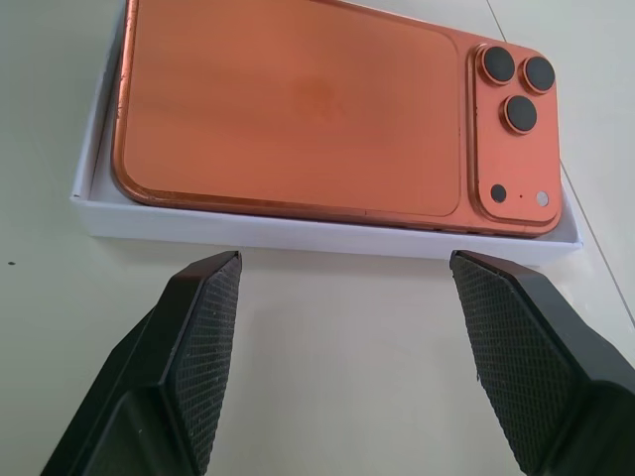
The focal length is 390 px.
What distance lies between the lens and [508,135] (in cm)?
16.5

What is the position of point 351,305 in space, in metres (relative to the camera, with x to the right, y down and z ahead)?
(0.014, 0.024, 0.137)

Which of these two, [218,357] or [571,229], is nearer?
[218,357]

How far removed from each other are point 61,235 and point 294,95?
8.9cm

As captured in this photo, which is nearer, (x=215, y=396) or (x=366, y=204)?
(x=215, y=396)

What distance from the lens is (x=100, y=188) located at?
12.1 cm

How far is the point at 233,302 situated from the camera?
0.10 metres

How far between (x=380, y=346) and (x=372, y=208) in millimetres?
47

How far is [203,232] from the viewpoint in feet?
0.42

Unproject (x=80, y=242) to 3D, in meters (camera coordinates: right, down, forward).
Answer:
(-0.075, 0.002, 0.125)

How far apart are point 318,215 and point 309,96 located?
43 mm

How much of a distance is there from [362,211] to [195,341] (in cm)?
8.1

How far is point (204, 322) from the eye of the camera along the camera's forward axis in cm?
7.0

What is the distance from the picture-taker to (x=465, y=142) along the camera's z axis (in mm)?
159

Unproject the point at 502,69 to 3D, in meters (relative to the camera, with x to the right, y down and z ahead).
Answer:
(0.081, -0.072, 0.166)

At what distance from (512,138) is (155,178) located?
0.14 meters

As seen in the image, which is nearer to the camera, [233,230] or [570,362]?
[570,362]

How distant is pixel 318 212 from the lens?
0.420ft

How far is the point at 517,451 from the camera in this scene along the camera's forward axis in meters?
0.07

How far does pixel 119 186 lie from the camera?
115 mm
